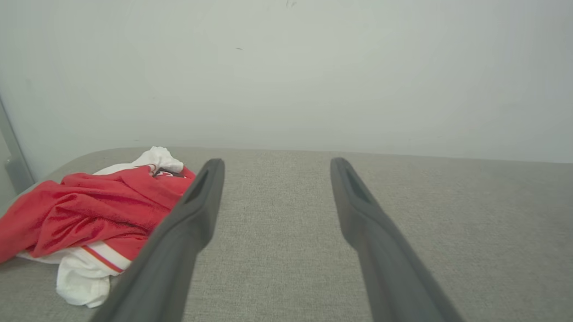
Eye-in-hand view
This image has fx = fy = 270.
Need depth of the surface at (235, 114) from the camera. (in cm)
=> 64.9 cm
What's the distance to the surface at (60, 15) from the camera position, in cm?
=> 54.9 cm
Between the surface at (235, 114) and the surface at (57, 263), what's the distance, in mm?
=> 455 mm
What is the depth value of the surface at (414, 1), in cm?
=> 52.6 cm
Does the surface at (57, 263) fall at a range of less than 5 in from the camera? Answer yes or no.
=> No
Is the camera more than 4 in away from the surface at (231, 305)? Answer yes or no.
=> Yes
